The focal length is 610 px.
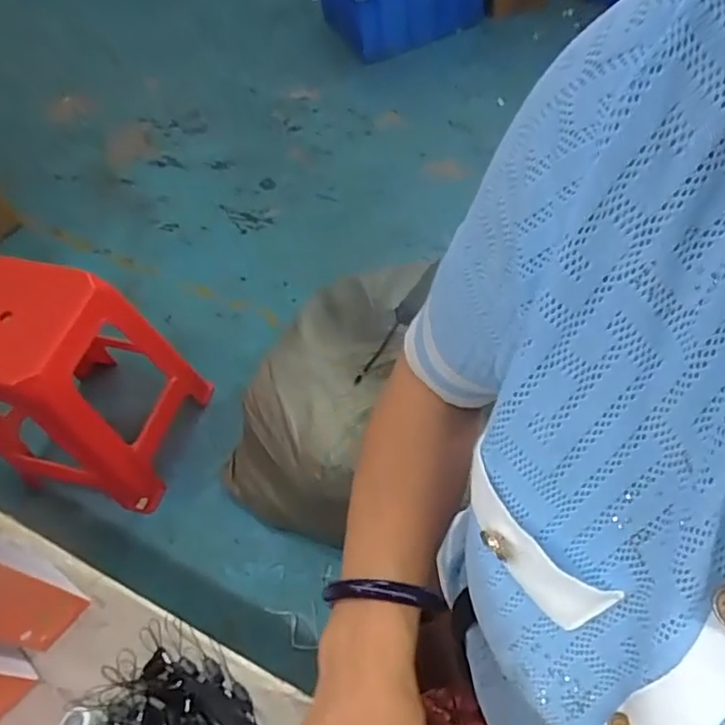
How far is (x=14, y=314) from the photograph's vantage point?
3.892 ft

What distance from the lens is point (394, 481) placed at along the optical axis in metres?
0.370

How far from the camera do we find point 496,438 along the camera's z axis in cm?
24.4

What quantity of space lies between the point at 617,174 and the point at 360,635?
248 mm

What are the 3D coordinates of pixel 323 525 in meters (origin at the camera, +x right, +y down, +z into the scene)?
(-0.077, 0.335, 1.232)

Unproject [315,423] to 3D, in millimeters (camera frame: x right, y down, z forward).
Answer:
(-89, 124, 1216)

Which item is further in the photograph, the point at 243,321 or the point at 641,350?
the point at 243,321

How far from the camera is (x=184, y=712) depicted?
19.56 inches

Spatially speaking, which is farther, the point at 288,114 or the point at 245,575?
the point at 288,114

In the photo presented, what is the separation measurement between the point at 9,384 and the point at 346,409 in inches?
23.28

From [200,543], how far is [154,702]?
0.906 metres

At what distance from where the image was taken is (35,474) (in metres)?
1.406

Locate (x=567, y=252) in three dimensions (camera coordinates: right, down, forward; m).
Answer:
(0.071, -0.038, 0.208)

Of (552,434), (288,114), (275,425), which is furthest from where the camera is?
(288,114)

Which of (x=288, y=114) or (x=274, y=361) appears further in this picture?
(x=288, y=114)

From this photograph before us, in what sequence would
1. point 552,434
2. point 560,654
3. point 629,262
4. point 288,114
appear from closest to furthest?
point 629,262, point 552,434, point 560,654, point 288,114

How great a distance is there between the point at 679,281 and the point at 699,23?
0.250ft

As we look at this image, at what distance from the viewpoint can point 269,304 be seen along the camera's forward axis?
1702 millimetres

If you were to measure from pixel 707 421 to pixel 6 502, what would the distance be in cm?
158.8

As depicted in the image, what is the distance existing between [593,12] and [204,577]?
2077 mm

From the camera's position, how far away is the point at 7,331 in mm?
1155

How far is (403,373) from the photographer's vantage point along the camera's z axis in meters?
0.396

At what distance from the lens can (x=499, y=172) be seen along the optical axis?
0.252 m
